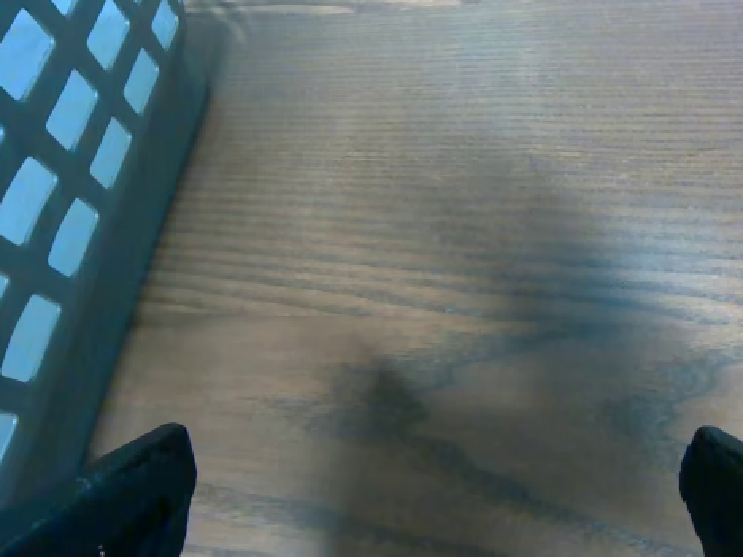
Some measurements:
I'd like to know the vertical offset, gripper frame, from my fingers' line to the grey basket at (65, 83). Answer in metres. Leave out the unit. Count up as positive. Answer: 0.055
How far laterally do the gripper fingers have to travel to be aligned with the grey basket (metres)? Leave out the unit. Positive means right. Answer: -0.117
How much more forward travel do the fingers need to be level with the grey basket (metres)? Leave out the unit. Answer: 0.102
